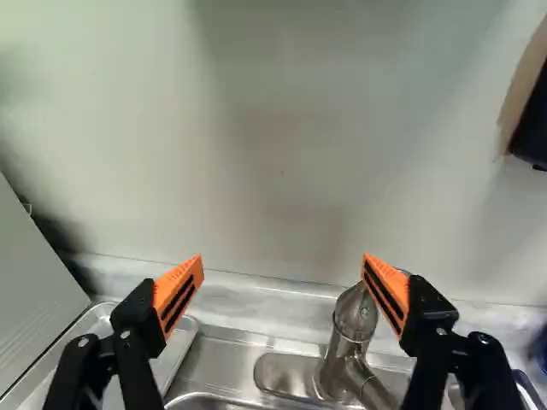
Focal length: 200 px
In this image, the depth of pixel (x=51, y=203) is roughly 35 cm.
Going straight from pixel (x=404, y=12) to pixel (x=51, y=203) covers 56 cm.
The z-distance from the camera to pixel (x=154, y=133) is 25 cm.
From the lens, pixel (x=358, y=137) is about 21 cm away.
Between pixel (x=388, y=203) and pixel (x=473, y=105), the one closer to the camera is pixel (x=473, y=105).
Pixel (x=222, y=276) is at a depth of 35 cm.
As far as I can tell, pixel (x=404, y=12) is 15 cm from the camera.
The real-world distance between pixel (x=154, y=133) and pixel (x=222, y=276) is approximately 24 cm.
